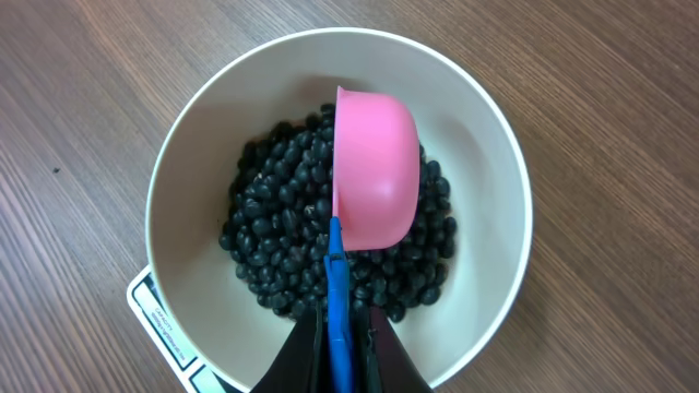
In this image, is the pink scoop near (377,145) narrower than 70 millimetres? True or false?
true

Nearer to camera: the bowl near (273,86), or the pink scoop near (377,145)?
The pink scoop is nearer the lens.

